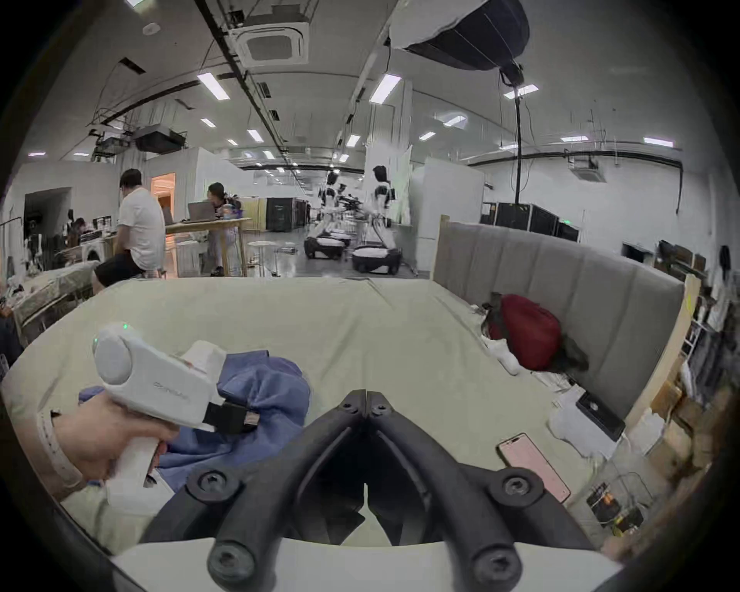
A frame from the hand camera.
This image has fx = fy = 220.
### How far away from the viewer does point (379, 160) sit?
It's 5.18 m away.

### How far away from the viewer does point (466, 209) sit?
It's 2.92 m away.

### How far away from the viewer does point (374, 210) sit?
It's 2.75 m away.

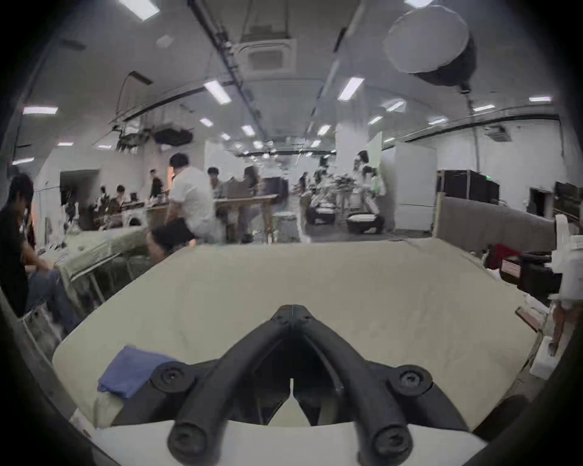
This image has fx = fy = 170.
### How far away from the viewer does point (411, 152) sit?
It's 2.55 m away.

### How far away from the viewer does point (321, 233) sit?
It's 3.26 m away.

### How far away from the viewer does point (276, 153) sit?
It's 7.58 m away.

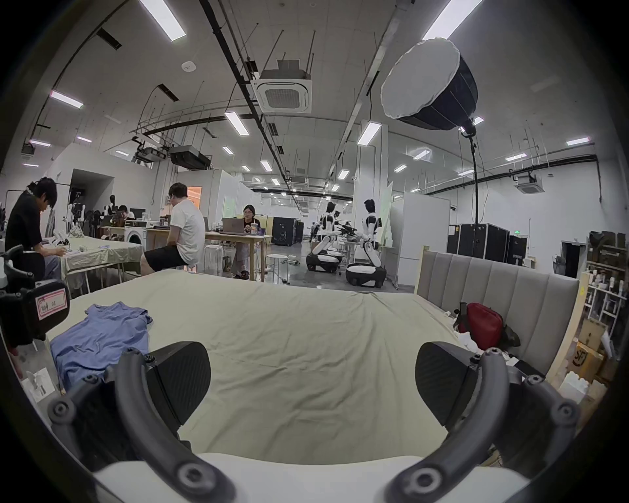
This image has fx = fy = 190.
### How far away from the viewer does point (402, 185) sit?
It's 7.17 m away.

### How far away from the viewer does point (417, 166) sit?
It's 6.72 m away.

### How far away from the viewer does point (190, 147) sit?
It's 4.86 m away.

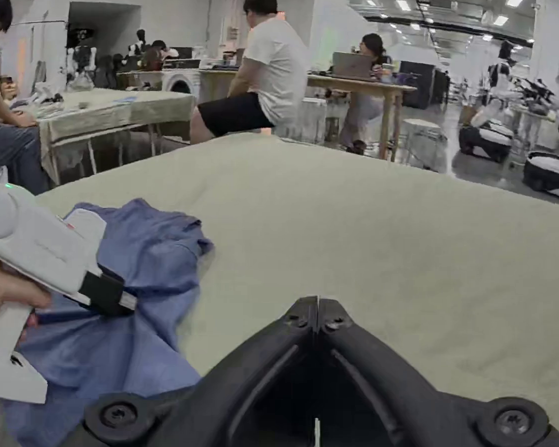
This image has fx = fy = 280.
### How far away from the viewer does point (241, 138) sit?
It's 1.19 m away.

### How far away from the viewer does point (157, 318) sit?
It's 0.34 m away.

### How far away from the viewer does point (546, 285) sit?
It's 0.37 m away.

